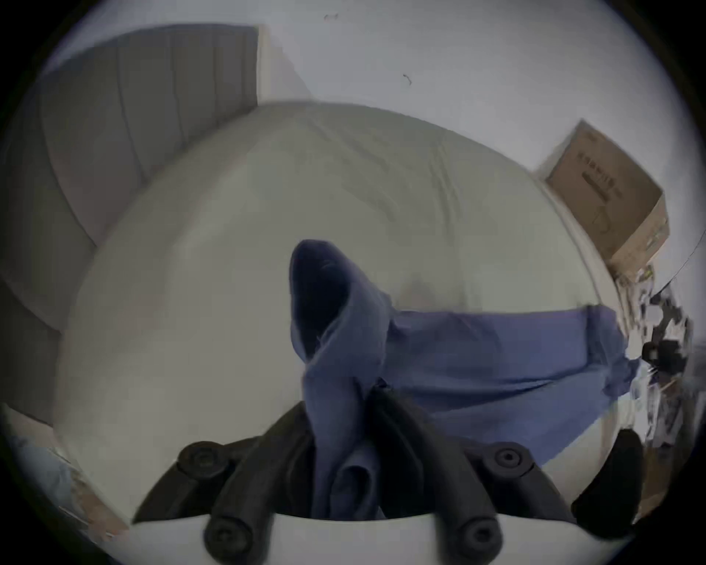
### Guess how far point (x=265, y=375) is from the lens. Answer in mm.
145 mm

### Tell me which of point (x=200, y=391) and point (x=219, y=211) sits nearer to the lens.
Point (x=200, y=391)

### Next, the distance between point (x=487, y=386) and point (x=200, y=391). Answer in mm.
283 mm

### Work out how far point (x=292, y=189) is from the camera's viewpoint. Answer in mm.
262 mm

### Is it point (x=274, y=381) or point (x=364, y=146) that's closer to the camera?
Point (x=274, y=381)

